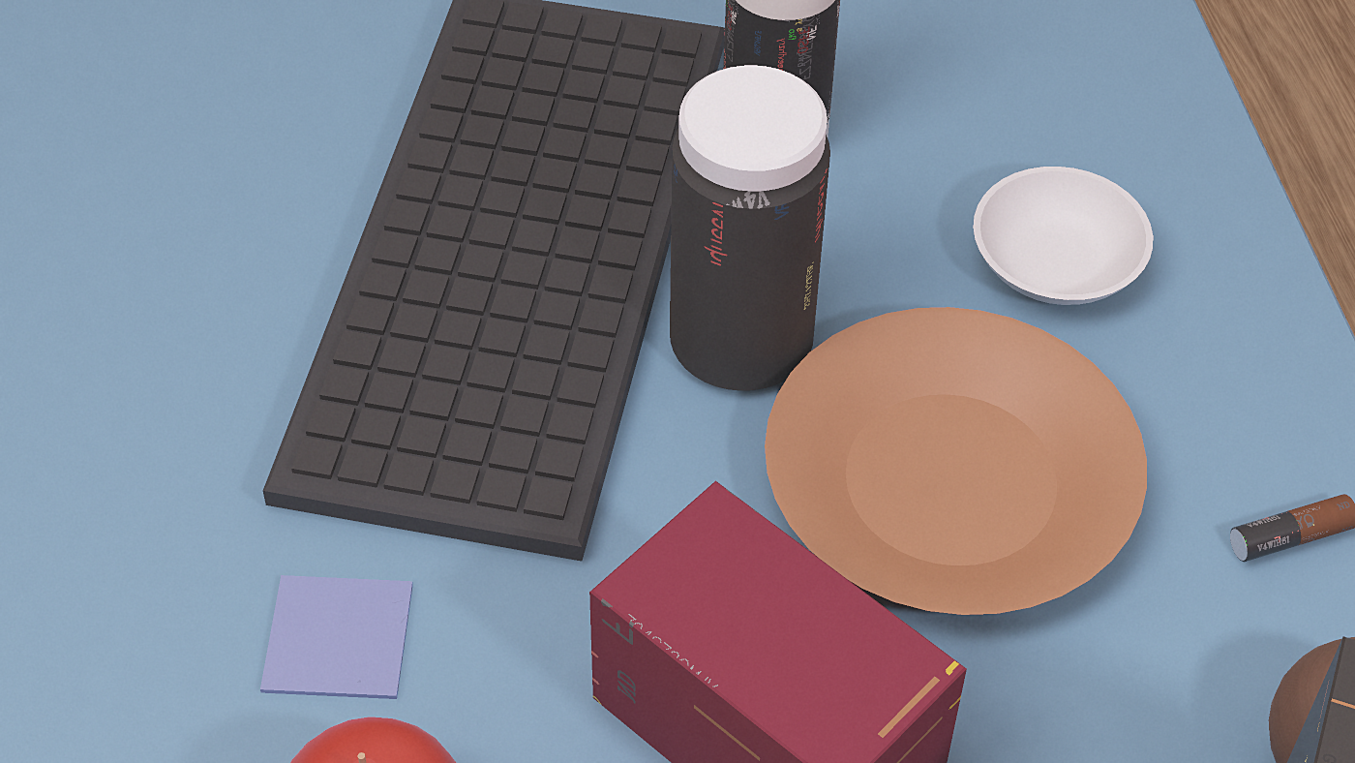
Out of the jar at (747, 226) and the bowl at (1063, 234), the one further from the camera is the bowl.
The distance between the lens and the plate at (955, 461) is 95 cm.
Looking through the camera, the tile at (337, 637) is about 89 cm away.
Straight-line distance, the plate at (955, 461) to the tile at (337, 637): 26 cm.
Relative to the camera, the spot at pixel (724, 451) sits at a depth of 95 cm.
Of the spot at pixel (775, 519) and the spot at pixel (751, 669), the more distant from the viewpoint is the spot at pixel (775, 519).
